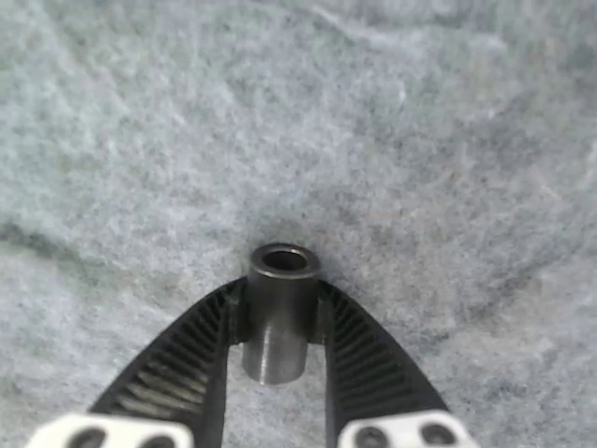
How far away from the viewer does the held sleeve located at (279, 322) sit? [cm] 10.5 centimeters.
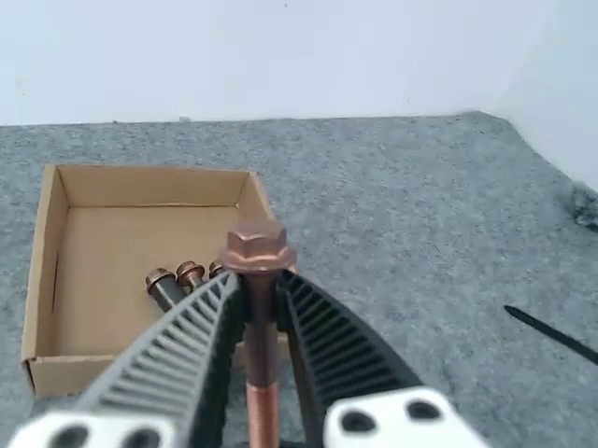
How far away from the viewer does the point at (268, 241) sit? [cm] 10.5 centimeters.
